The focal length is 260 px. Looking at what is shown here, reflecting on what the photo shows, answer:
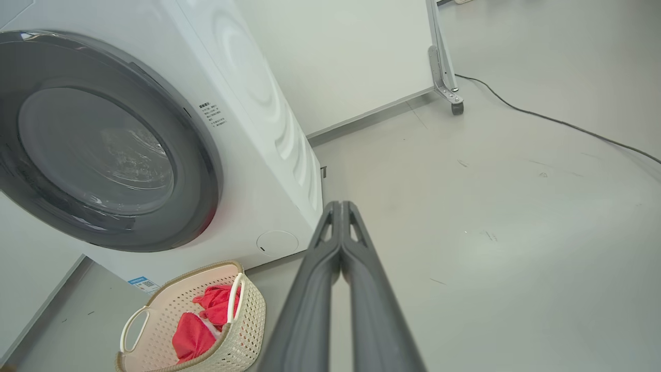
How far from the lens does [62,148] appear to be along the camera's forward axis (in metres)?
0.500

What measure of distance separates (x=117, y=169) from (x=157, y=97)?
0.874 ft

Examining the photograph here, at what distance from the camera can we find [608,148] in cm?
58.5

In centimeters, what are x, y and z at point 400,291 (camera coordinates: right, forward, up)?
(15.4, 53.0, -22.5)

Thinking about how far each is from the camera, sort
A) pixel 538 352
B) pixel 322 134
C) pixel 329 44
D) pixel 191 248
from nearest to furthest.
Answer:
pixel 538 352 → pixel 191 248 → pixel 329 44 → pixel 322 134

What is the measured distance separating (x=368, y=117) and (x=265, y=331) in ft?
3.277

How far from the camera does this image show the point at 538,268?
0.458 meters

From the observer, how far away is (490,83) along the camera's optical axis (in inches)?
40.98

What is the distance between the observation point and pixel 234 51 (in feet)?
1.841

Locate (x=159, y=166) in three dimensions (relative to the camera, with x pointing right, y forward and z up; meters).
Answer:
(-0.359, 0.539, 0.039)

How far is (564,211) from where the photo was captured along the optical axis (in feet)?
1.706

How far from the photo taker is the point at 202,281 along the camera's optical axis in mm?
642

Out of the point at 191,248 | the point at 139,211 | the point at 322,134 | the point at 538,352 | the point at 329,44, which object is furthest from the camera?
the point at 322,134

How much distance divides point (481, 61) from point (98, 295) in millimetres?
2005

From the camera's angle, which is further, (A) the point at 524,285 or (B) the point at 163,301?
(B) the point at 163,301

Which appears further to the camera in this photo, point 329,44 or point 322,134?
point 322,134

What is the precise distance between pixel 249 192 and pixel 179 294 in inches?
14.01

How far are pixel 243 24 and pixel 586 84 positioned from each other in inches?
43.13

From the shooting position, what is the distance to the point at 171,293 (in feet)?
2.130

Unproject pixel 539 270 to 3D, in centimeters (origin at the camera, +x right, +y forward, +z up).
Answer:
(39.3, 45.5, -16.0)

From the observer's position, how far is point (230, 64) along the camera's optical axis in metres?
0.515

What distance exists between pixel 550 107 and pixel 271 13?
0.989 metres
